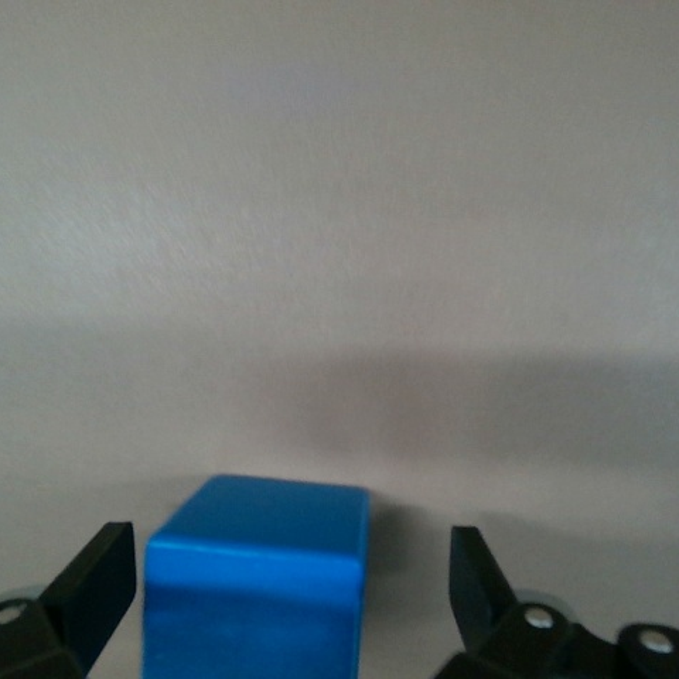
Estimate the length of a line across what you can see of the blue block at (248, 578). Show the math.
True size ≈ 4.8 cm
Edge pixels: (147, 576), (364, 581)
Apparent size = √((364 − 147)² + (581 − 576)²) = 217 px
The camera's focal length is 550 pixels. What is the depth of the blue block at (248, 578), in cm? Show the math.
Distance from the camera = focal length × true size ÷ apparent size = 550 × 4.8 ÷ 217 = 12.2 cm
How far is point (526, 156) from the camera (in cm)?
15.4
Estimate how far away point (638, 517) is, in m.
0.157
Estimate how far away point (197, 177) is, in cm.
16.2
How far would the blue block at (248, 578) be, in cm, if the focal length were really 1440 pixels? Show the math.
Distance from the camera = focal length × true size ÷ apparent size = 1440 × 4.8 ÷ 217 = 31.9 cm
